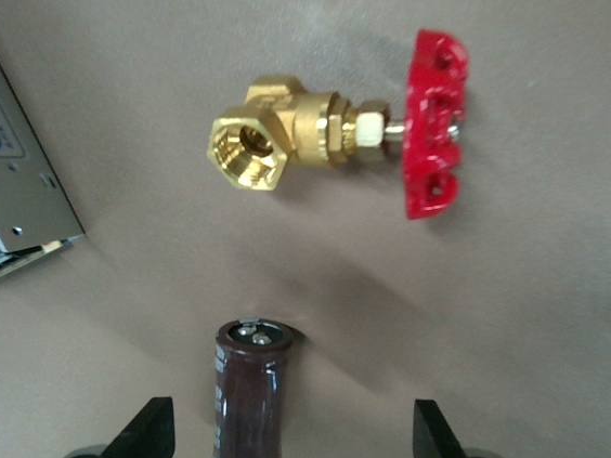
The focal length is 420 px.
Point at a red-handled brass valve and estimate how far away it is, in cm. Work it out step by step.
Position in the image: (286, 125)
Edge pixels: (247, 92), (459, 131)
Span in pixels = √((459 − 247)² + (131 − 92)²) = 216 px
Real span ≈ 6.8 cm
Distance = focal length × real span ÷ span in pixels = 420 × 6.8 ÷ 216 = 13.2 cm
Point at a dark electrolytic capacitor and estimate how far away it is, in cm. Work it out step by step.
Position in the image: (252, 347)
Edge pixels: (216, 400), (282, 407)
Span in pixels = √((282 − 216)² + (407 − 400)²) = 66 px
Real span ≈ 2.6 cm
Distance = focal length × real span ÷ span in pixels = 420 × 2.6 ÷ 66 = 16.5 cm
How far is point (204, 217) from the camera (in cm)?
17.0
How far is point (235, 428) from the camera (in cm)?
16.1
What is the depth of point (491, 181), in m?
0.145
